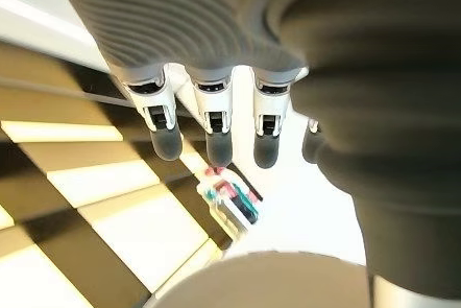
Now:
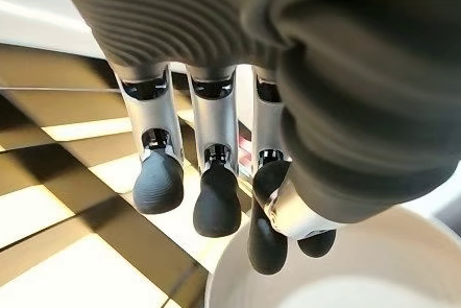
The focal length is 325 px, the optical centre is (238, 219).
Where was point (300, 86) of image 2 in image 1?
on the gripper
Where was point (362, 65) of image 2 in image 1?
on the gripper
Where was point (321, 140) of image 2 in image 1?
on the gripper
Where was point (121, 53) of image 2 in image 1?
on the gripper
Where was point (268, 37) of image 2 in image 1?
on the gripper
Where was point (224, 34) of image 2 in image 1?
on the gripper
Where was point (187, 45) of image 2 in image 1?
on the gripper
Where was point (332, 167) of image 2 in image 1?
on the gripper
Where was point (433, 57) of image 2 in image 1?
on the gripper
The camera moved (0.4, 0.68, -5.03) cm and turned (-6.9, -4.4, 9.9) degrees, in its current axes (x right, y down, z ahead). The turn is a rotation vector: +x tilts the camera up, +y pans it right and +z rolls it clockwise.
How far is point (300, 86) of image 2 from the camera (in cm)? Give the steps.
Same point in image 1: it moves with the camera, so can't triangulate
Depth ≈ 6.0 cm
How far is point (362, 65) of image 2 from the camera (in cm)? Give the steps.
Same point in image 1: it moves with the camera, so can't triangulate
Depth ≈ 5.1 cm
